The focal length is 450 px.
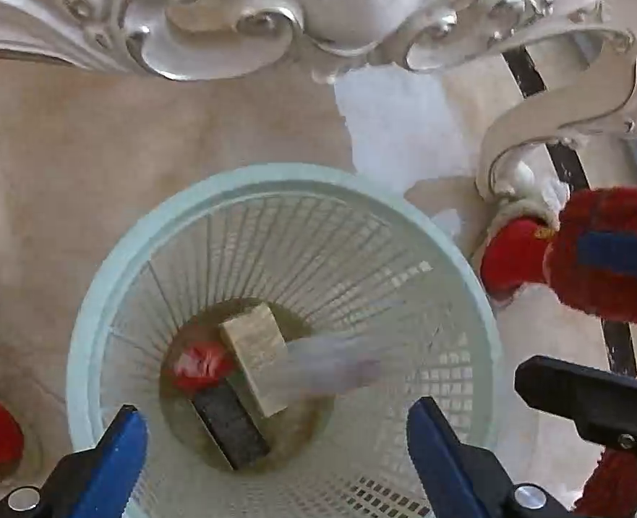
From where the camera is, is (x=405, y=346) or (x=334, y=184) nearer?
(x=334, y=184)

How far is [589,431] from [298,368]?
355 millimetres

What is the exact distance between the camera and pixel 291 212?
0.278 metres

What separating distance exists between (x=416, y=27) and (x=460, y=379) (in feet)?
0.698

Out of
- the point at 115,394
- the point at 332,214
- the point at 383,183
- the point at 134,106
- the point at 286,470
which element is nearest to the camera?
the point at 115,394

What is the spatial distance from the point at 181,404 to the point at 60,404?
0.128 metres

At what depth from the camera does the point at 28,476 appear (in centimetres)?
34.2

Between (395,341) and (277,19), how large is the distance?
0.805 feet

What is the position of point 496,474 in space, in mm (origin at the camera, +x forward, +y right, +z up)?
(79, 38, -43)

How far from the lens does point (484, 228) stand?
597 mm

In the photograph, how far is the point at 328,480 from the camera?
0.337 metres

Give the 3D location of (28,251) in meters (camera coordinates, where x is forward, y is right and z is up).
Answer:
(0.397, -0.302, 0.015)

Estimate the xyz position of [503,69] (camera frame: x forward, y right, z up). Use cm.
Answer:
(73.4, 35.1, 35.9)

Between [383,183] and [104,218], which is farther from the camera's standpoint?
[383,183]

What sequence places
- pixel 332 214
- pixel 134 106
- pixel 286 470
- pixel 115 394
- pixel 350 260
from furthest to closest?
pixel 134 106 → pixel 286 470 → pixel 350 260 → pixel 332 214 → pixel 115 394

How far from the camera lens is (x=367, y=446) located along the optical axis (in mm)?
342

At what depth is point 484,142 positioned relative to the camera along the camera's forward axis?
528 mm

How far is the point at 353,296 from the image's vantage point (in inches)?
13.87

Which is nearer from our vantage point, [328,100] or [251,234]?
[251,234]

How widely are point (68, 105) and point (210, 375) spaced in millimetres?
355

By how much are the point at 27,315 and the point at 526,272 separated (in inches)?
21.79

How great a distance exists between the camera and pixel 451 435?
9.3cm

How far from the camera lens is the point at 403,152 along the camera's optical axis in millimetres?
584
